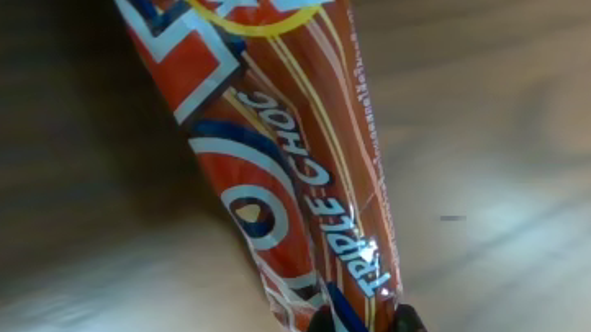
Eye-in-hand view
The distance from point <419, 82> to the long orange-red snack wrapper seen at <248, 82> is 0.087 m.
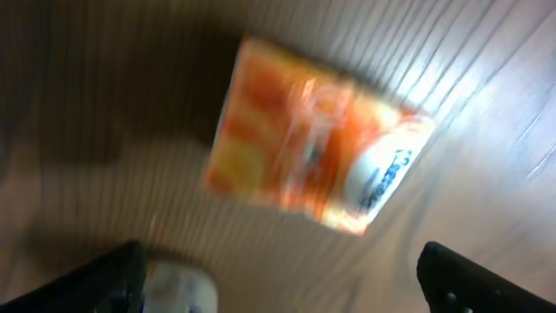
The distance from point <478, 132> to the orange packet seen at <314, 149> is 0.093 m.
